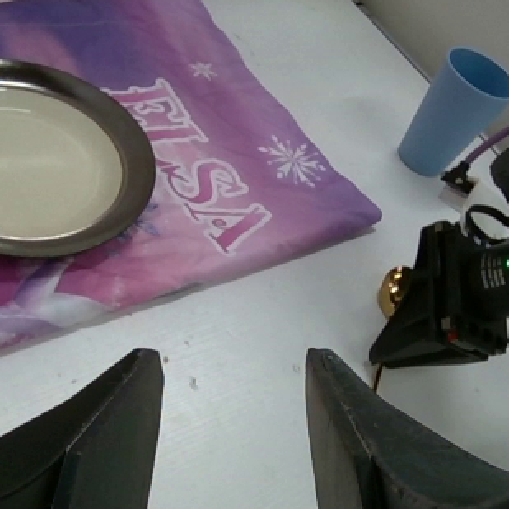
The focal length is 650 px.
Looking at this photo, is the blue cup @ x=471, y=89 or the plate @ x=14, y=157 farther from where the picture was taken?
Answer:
the blue cup
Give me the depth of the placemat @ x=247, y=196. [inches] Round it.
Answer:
approx. 24 in
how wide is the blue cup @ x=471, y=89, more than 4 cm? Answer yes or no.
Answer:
yes
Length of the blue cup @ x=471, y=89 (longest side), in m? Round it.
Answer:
approx. 0.14 m
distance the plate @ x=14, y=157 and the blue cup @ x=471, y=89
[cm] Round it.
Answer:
approx. 45 cm
